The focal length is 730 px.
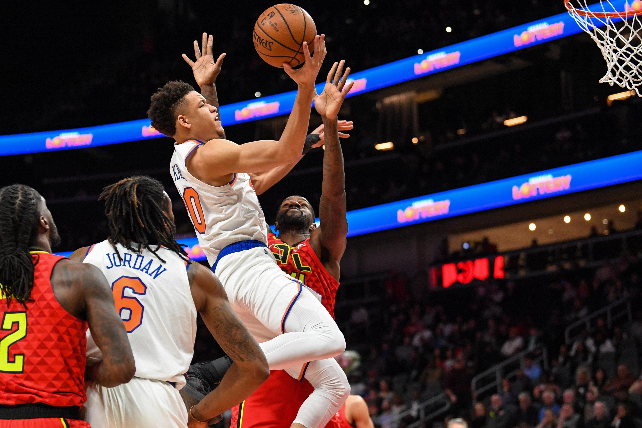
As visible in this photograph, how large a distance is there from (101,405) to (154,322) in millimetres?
344

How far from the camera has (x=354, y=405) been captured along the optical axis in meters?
4.83

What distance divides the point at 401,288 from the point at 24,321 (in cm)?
1656

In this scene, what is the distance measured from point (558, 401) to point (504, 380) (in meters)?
1.32

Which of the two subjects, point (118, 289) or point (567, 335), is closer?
point (118, 289)

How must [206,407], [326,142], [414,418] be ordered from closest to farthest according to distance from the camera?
1. [206,407]
2. [326,142]
3. [414,418]

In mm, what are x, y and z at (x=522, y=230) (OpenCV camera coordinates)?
(5559, 458, 20094)

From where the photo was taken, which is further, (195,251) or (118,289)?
(195,251)

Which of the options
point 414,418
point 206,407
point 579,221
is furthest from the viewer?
point 579,221

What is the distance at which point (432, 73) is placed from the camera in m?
17.9

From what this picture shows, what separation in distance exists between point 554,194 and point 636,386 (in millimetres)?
5841

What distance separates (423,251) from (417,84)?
4.71m

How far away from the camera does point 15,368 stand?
2.38 m

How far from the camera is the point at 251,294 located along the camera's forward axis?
3652 millimetres

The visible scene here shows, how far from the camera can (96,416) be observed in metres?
2.56

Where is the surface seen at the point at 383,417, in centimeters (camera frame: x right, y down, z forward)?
(108, 351, 1258)

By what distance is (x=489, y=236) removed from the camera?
66.9ft

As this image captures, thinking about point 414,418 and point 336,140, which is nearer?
point 336,140

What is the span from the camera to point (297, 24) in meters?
3.90

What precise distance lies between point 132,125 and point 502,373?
45.4 feet

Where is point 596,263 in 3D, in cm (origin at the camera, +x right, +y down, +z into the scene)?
(593, 107, 1568)

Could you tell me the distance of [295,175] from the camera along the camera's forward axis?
21.4 m

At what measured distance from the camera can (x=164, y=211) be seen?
2.93 meters
